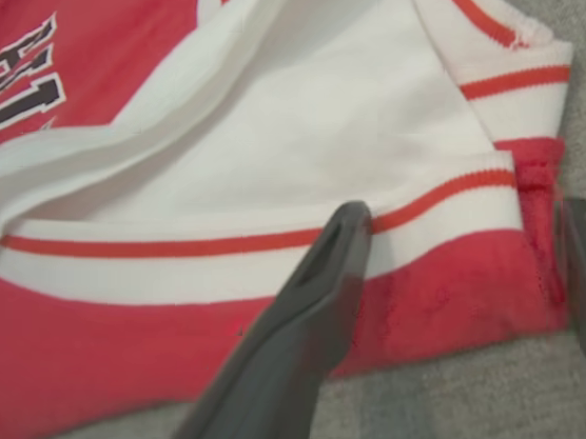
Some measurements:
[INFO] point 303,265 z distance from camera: 9.3 cm
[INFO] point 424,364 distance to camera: 9.8 cm
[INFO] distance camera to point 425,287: 9.6 cm
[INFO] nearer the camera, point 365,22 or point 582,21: Point 582,21
